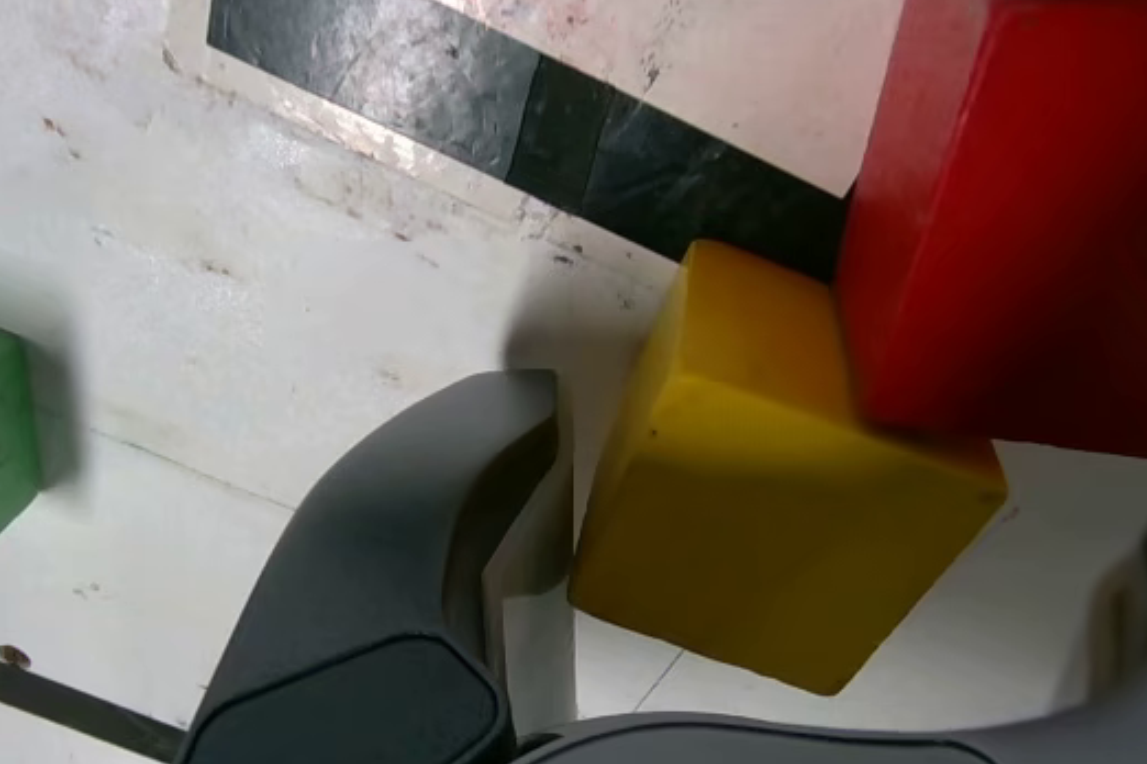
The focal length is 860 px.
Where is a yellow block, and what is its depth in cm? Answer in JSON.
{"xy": [763, 532], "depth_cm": 10.2}
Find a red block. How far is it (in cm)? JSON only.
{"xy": [1042, 284], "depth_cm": 8.0}
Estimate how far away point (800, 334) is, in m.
0.11
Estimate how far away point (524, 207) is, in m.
0.12
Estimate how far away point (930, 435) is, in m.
0.10
